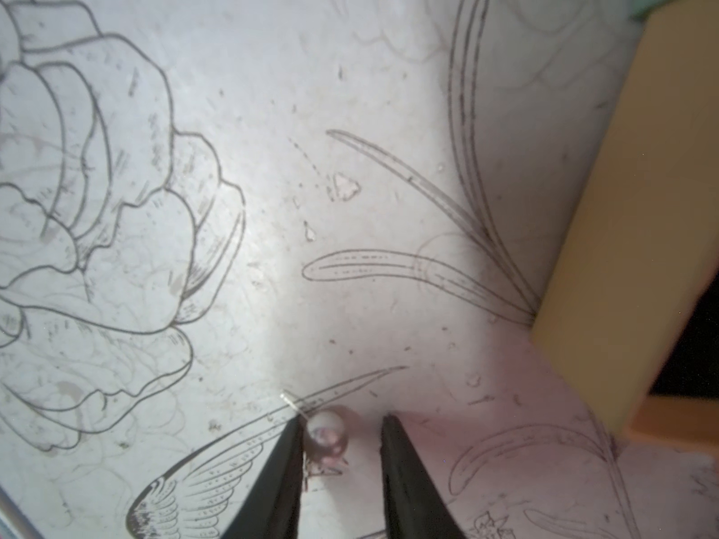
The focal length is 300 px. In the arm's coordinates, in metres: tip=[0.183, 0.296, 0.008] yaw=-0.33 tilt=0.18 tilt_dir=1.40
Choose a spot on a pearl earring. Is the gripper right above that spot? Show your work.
Pearl earring: at (327, 435)
Where the gripper would land: (343, 436)
Offset right in the image ≈ -0.004 m
Offset up in the image ≈ 0.001 m
Image right, in the arm's axes = (cos(yaw), sin(yaw)) = (cos(-0.33), sin(-0.33)) = (0.946, -0.324)
Image up, in the arm's axes = (-sin(yaw), cos(yaw)) = (0.324, 0.946)
Move = offset right · image right + offset up · image up = -0.004 · (0.946, -0.324) + 0.001 · (0.324, 0.946) = (-0.003, 0.002) m
Goal = tip + move = (0.183, 0.296) + (-0.003, 0.002) = (0.180, 0.298) m
Length of the move = √((-0.003)² + 0.002²) = 0.004 m
Lined up (within 0.02 m)? 0.004 < 0.02, so yes
